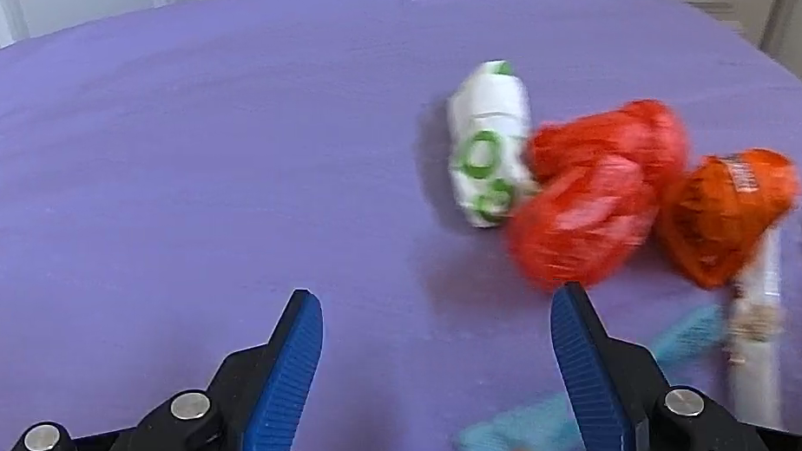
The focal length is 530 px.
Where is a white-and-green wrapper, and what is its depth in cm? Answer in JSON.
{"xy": [487, 155], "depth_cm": 20.0}
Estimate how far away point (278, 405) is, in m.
0.085
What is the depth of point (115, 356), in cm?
15.2
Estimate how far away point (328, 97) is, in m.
0.264
